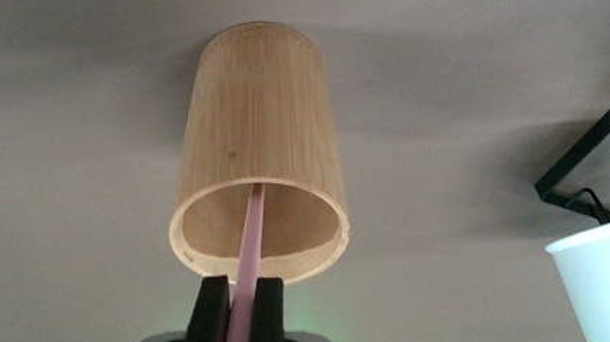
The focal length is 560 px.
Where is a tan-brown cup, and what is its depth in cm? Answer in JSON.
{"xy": [258, 118], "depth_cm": 25.7}
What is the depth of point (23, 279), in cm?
48.6
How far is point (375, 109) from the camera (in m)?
0.37
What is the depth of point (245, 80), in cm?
28.3
